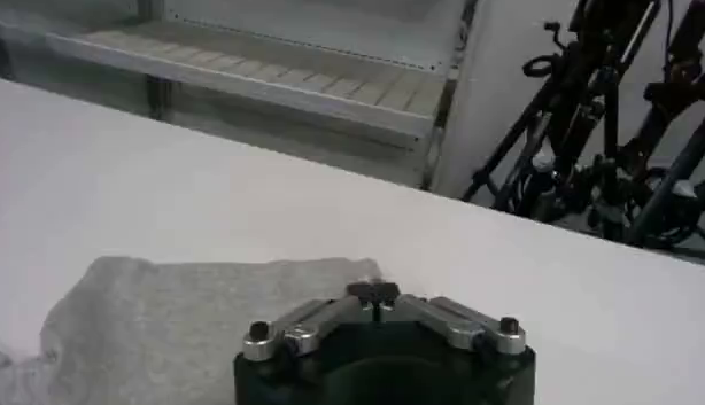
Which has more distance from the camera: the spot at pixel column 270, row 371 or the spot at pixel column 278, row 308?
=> The spot at pixel column 278, row 308.
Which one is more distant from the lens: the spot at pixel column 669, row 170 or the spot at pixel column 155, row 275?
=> The spot at pixel column 669, row 170.
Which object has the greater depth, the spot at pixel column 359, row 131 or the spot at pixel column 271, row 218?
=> The spot at pixel column 359, row 131.
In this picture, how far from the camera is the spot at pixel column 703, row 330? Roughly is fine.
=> Approx. 25 centimetres.
